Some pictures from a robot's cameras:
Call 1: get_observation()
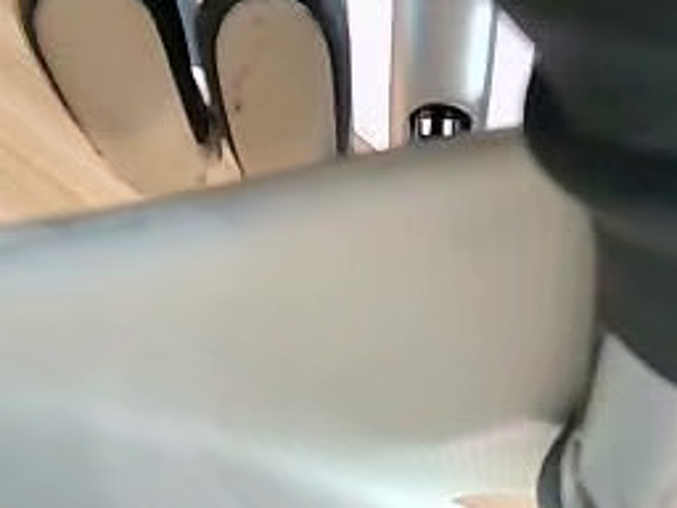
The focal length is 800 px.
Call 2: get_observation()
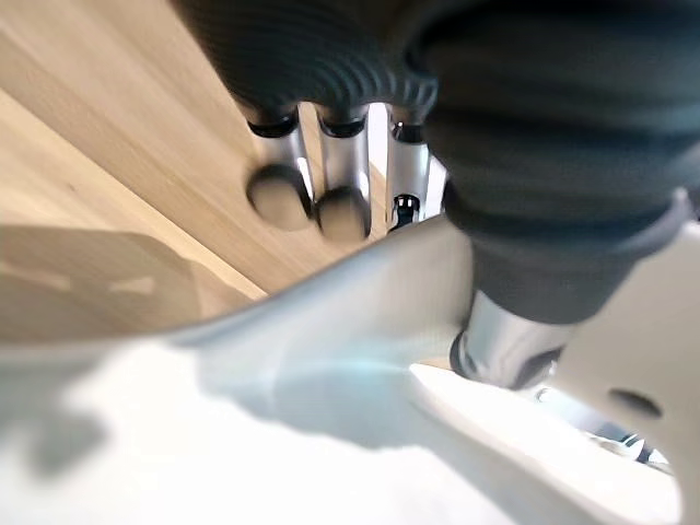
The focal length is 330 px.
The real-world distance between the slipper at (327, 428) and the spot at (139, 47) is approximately 14 cm.
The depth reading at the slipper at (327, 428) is 13 cm.
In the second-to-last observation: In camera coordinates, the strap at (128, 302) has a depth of 11 cm.
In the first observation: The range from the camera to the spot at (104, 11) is 9 cm.
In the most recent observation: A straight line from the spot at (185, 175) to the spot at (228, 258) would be 3 cm long.
